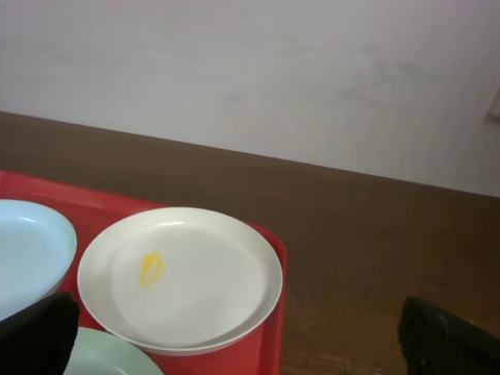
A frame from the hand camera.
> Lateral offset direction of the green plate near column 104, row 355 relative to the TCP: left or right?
left
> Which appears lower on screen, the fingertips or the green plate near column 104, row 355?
the green plate near column 104, row 355
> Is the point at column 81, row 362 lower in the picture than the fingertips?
yes
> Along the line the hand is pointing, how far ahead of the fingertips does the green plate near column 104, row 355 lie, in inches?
3.8
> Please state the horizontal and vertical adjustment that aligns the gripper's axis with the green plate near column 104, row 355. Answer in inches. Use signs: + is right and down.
(-3.8, 5.6)
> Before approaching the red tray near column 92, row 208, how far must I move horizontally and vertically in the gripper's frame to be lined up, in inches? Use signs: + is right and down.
(-7.0, 4.9)
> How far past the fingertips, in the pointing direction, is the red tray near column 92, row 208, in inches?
11.4
